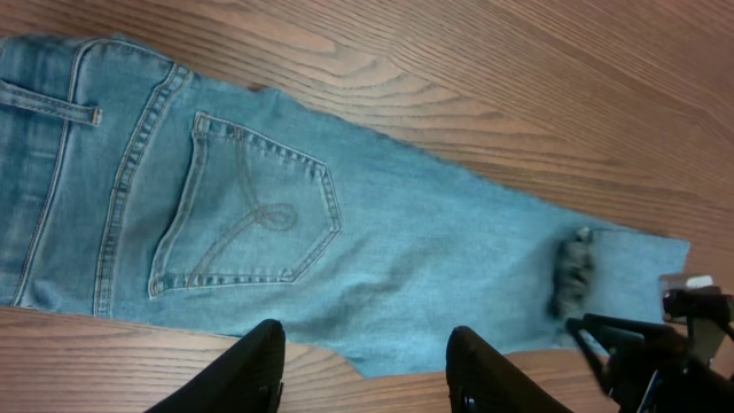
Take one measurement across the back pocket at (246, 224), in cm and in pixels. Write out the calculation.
Real span ≈ 12.5 cm
Edge pixels: (179, 204), (325, 248)
Apparent span = sqrt((325 - 179)^2 + (248 - 204)^2) = 152 px
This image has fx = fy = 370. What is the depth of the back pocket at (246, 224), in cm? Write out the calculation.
Depth = focal length * real span / apparent span = 370 * 12.5 / 152 = 30.4 cm
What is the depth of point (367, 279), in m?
0.355
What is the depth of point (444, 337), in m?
0.395
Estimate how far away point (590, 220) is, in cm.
45.6
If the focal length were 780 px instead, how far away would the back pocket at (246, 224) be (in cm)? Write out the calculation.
Depth = focal length * real span / apparent span = 780 * 12.5 / 152 = 64.1 cm
